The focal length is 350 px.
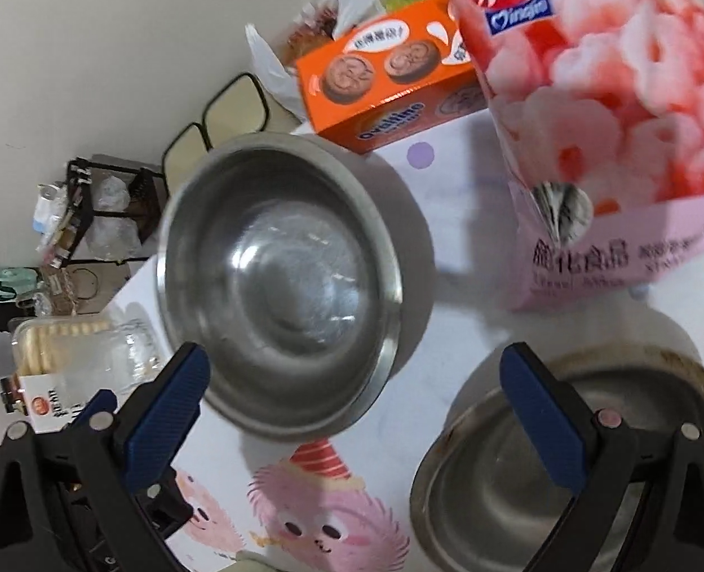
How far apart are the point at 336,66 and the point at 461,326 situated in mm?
156

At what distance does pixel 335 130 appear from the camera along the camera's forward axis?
158 mm

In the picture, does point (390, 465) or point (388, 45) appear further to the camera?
point (390, 465)

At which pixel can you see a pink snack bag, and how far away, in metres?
(623, 108), 0.068 metres

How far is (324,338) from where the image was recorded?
9.11 inches

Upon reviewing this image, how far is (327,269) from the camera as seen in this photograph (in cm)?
22.4

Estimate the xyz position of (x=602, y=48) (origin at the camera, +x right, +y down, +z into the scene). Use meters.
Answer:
(0.071, -0.063, 0.060)

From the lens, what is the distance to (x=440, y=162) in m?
0.185

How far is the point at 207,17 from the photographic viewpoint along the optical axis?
0.532 m

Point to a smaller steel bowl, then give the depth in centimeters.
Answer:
(504, 495), 18.7 centimeters

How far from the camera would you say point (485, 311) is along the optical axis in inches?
7.29

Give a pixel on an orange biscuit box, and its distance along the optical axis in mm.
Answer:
[386,80], 136 mm

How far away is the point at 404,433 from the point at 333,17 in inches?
35.12

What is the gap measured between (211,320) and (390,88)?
0.662ft

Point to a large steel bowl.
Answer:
[284,283]

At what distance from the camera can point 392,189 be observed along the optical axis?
0.199 metres

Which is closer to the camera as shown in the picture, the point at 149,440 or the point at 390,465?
the point at 149,440

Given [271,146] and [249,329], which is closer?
[271,146]

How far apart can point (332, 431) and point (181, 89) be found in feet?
2.885

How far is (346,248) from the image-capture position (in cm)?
21.6

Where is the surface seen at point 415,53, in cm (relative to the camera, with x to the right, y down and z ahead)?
(2.9, -10.3, 12.8)
